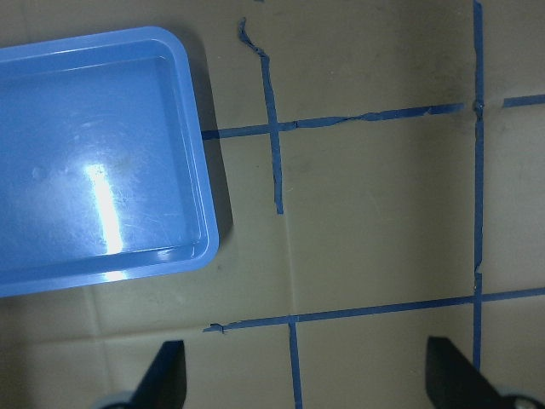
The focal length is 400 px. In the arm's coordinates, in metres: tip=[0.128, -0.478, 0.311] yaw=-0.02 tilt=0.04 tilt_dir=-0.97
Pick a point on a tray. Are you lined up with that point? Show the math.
Tray: pixel (106, 198)
Where the gripper would land: (279, 215)
Error right in the picture ≈ -0.203 m
Error up in the picture ≈ 0.026 m
Picture right, in the arm's axes = (cos(yaw), sin(yaw)) = (cos(-0.02), sin(-0.02)) = (1.000, -0.020)
Picture up, in the arm's axes = (-sin(yaw), cos(yaw)) = (0.020, 1.000)
Move = error right × picture right + error up × picture up = -0.203 × (1.000, -0.020) + 0.026 × (0.020, 1.000) = (-0.202, 0.030) m
Goal = tip + move = (0.128, -0.478) + (-0.202, 0.030) = (-0.074, -0.448) m
Distance to move = √((-0.202)² + 0.030²) = 0.204 m
Lined up (within 0.02 m)? 0.204 ≥ 0.02, so no
